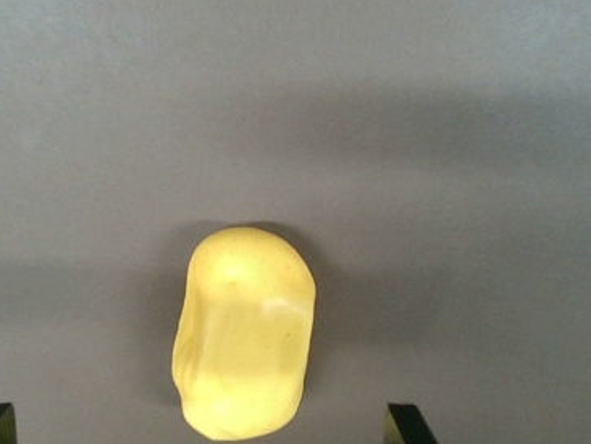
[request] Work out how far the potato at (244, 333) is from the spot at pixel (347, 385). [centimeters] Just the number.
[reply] 7.4
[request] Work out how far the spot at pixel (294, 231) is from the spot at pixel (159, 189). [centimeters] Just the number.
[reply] 5.8
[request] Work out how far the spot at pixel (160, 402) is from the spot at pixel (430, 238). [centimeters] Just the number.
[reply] 13.7
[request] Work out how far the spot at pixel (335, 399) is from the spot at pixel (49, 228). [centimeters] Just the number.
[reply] 14.4
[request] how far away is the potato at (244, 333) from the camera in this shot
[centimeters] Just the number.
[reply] 22.7
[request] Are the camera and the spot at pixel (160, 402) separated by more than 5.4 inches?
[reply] Yes
